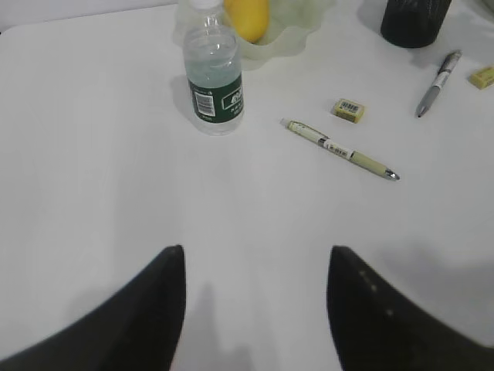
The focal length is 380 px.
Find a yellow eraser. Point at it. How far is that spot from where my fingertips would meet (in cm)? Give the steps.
Where the fingertips would meet: at (255, 283), depth ≈ 12.0 cm
Yellow eraser: at (347, 110), depth ≈ 45.6 cm
Forward = object depth − fingertip depth = 45.6 − 12.0 = 33.6 cm
Right of the fingertips ≈ 11.8 cm
Down from the fingertips ≈ -10.9 cm
Distance = √(forward² + right² + down²) = √(33.6² + 11.8² + (-10.9)²) = 37.2 cm
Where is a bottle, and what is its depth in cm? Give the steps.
Position in the image: (211, 52)
Edges: (186, 69), (240, 63)
Span in the image = √((240 − 186)² + (69 − 63)²) = 54 px
True span ≈ 5.6 cm
Depth = focal length × true span ÷ span in the image = 380 × 5.6 ÷ 54 = 39.4 cm
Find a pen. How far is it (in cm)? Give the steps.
Position in the image: (296, 127)
Edges: (283, 120), (398, 179)
Span in the image = √((398 − 283)² + (179 − 120)²) = 129 px
True span ≈ 14.9 cm
Depth = focal length × true span ÷ span in the image = 380 × 14.9 ÷ 129 = 43.9 cm
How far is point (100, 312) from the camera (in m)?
0.080
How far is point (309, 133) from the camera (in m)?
0.442
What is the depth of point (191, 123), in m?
0.469
